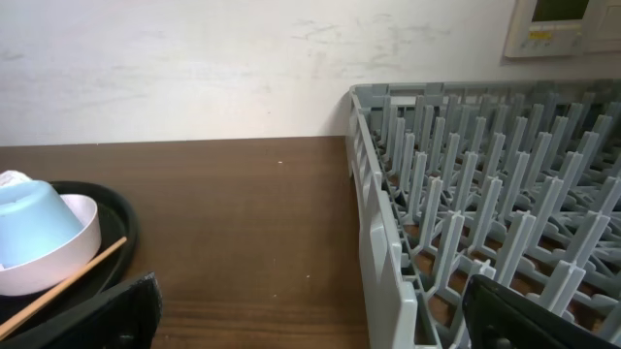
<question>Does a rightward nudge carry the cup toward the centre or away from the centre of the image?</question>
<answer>toward the centre</answer>
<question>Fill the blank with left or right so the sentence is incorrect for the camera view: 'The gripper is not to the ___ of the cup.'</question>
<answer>right</answer>
